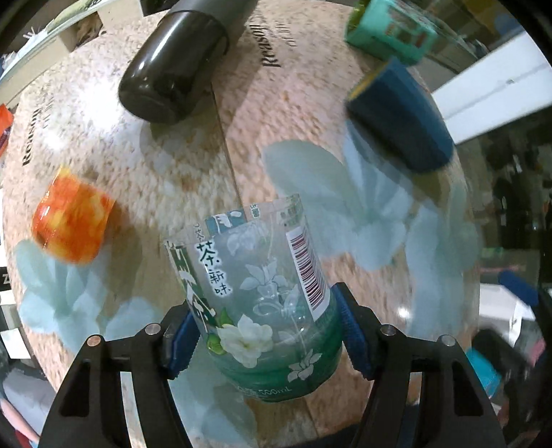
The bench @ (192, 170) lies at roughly 17 cm from the camera.
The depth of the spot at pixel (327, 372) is 7 cm.
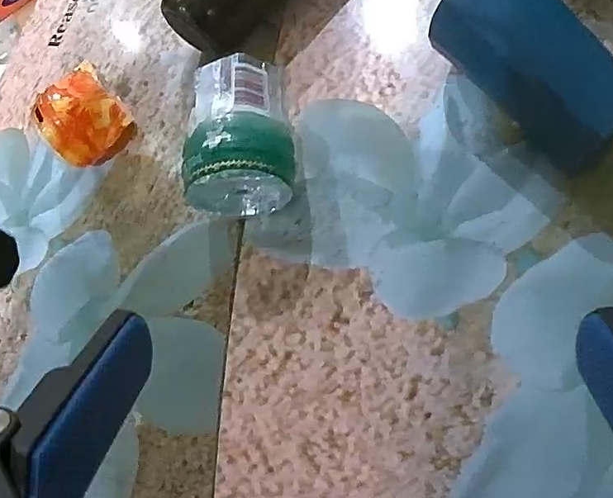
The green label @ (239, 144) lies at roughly 25 cm from the camera.
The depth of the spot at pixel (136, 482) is 29 cm.
